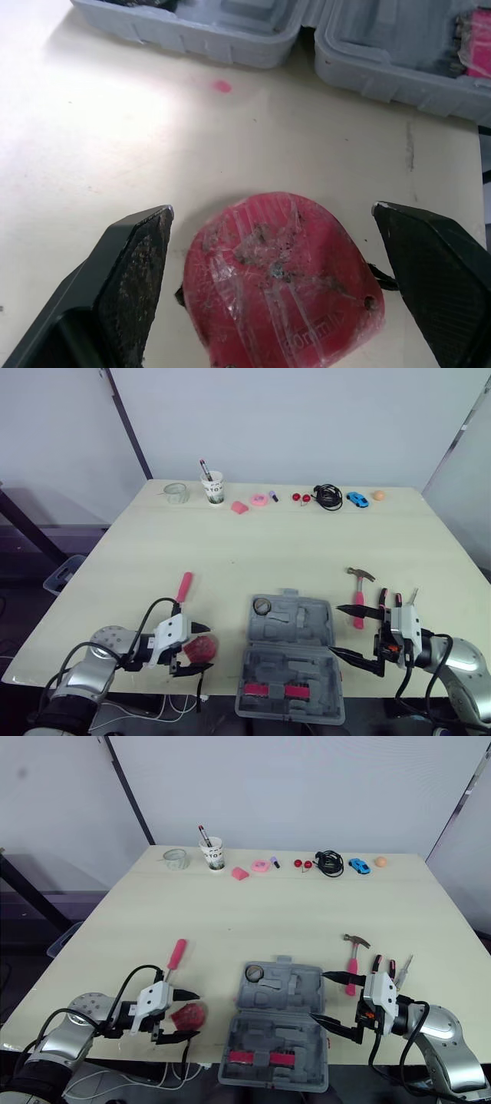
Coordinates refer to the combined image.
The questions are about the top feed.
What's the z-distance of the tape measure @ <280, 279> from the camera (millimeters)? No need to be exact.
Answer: 87
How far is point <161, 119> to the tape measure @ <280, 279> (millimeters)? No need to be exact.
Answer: 84
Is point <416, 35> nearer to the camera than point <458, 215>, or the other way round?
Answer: point <458, 215>
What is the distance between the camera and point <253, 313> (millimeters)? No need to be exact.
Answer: 83
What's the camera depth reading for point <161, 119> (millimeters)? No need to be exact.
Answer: 129
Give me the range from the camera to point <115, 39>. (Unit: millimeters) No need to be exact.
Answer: 146
